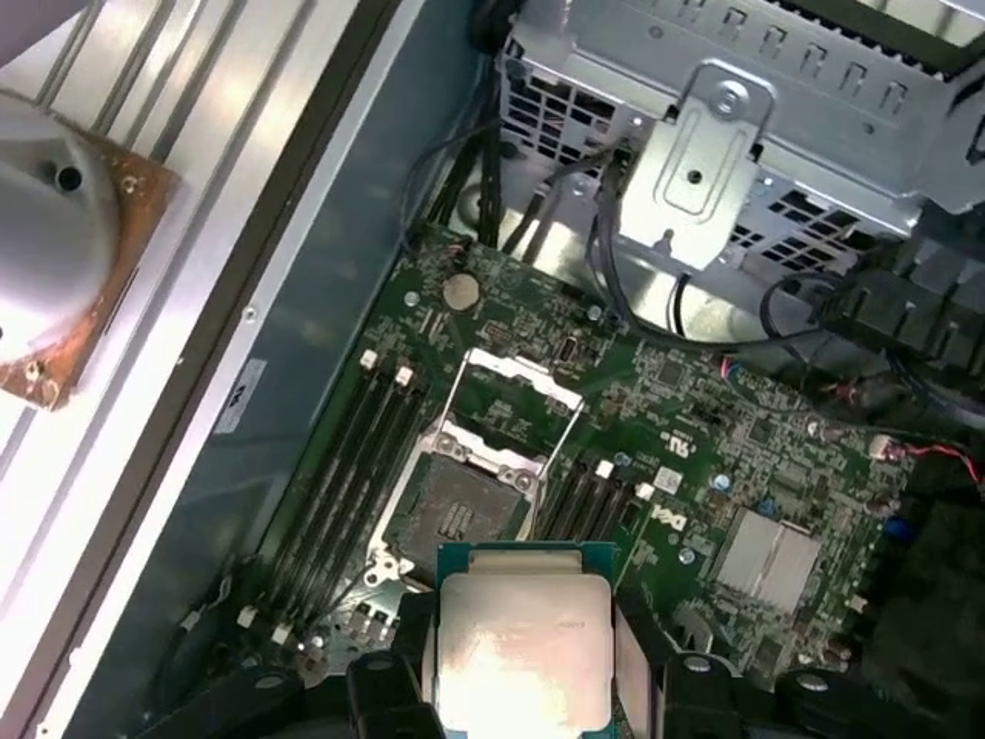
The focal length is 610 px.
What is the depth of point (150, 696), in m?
0.271
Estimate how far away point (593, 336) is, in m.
0.336
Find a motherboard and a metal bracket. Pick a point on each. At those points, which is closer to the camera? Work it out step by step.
Motherboard: at (497, 411), depth ≈ 33.3 cm
Metal bracket: at (696, 173), depth ≈ 26.0 cm
Depths: 26.0 < 33.3
Closer: metal bracket
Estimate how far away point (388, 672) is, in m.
0.103
